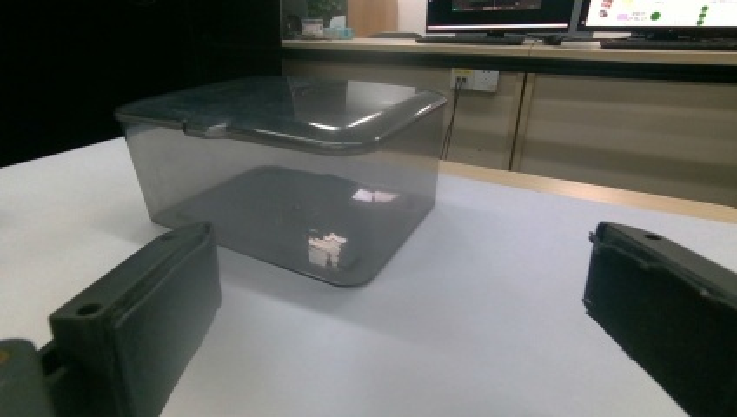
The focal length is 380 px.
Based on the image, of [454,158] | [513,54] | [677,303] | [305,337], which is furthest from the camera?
[454,158]

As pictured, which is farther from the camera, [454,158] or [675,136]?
[454,158]

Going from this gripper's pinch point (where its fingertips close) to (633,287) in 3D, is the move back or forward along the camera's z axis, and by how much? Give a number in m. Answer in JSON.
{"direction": "back", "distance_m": 0.039}

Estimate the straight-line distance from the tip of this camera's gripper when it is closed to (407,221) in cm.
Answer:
18.5

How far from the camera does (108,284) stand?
2.51 inches

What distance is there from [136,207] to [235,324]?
0.21 m

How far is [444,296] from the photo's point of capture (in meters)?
0.24

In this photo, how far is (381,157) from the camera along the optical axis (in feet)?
0.76

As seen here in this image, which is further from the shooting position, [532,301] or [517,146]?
[517,146]

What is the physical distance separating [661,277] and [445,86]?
1478mm

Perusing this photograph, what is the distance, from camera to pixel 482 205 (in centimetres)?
35.9

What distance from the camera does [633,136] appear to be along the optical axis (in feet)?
4.17

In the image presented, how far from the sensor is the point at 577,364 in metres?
0.20

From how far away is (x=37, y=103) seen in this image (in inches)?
41.71

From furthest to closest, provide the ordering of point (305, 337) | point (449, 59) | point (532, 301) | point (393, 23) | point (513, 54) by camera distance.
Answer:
point (393, 23)
point (449, 59)
point (513, 54)
point (532, 301)
point (305, 337)

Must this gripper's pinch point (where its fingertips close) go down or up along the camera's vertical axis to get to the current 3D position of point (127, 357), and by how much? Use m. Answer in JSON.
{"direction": "down", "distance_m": 0.017}

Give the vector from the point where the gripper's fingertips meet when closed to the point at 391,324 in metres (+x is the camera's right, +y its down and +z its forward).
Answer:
(0.005, 0.062, 0.111)

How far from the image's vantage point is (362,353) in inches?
8.05

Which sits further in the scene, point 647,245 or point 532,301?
point 532,301

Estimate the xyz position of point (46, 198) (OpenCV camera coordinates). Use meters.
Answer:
(-0.331, -0.009, 0.385)

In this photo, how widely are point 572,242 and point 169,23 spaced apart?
158.2 cm

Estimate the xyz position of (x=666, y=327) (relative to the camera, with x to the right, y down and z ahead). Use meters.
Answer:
(0.053, 0.021, 0.066)

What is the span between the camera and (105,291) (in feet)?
0.20

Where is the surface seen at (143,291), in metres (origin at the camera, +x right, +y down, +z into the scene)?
(-0.038, 0.014, 0.064)

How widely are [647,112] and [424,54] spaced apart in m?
0.76

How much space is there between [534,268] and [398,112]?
14.7 centimetres

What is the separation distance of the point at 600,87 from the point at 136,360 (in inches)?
59.46
